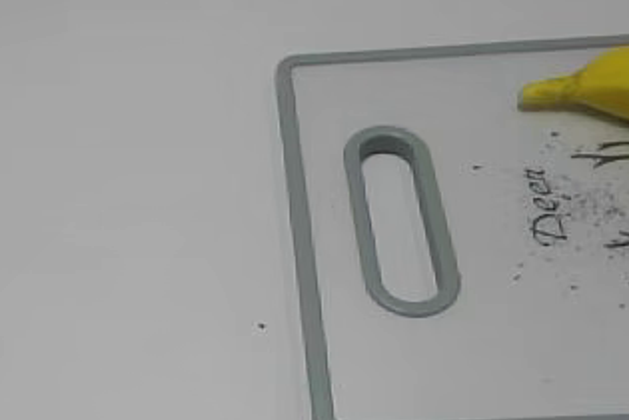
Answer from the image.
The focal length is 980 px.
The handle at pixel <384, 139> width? 4.1 cm
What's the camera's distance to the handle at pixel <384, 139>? 46.9 cm
